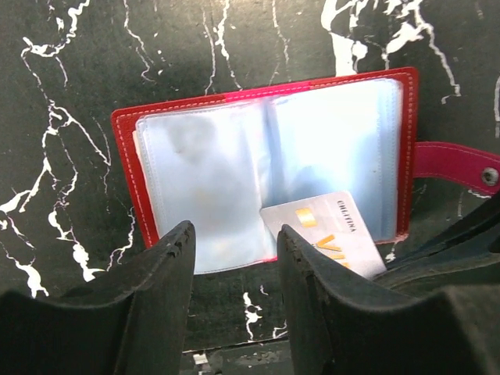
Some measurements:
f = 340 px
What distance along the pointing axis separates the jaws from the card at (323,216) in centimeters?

About 1.9 centimetres.

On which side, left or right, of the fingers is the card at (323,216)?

Right.

